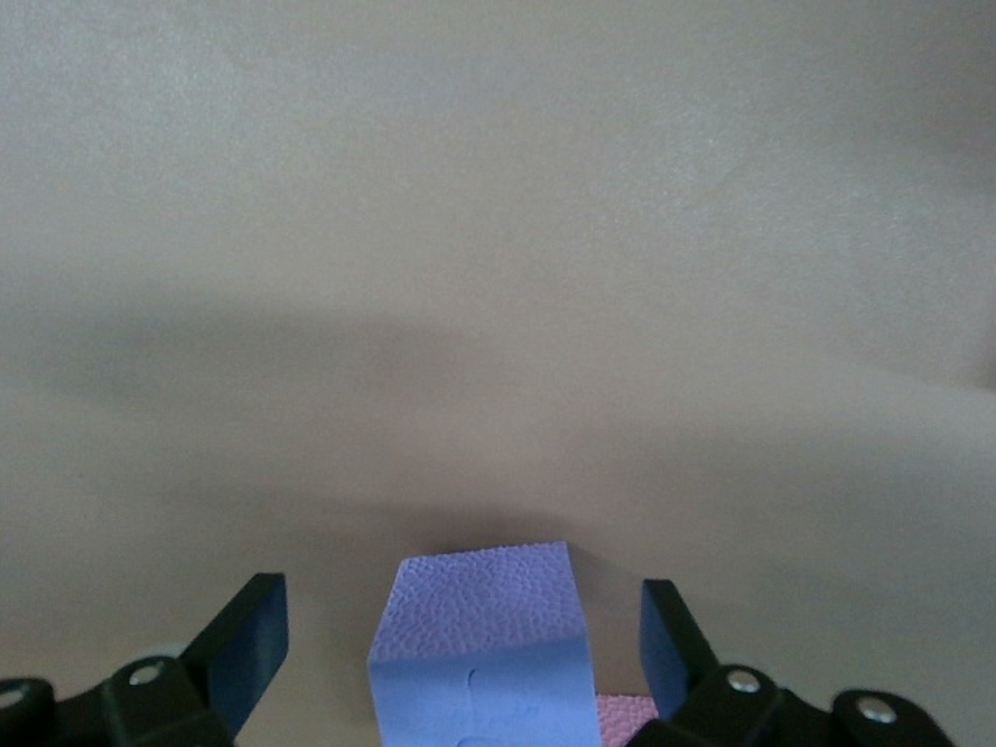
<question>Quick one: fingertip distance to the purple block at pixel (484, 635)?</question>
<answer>around 13 millimetres</answer>
